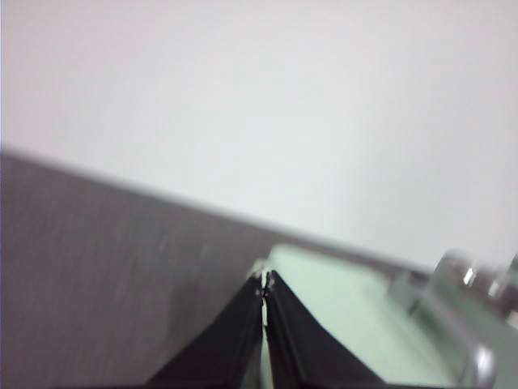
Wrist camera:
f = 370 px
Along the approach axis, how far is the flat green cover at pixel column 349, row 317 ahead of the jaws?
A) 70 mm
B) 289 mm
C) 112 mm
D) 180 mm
D

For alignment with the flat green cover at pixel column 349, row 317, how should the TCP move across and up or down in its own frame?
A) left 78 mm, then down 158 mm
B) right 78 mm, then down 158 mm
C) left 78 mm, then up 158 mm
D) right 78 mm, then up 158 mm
B

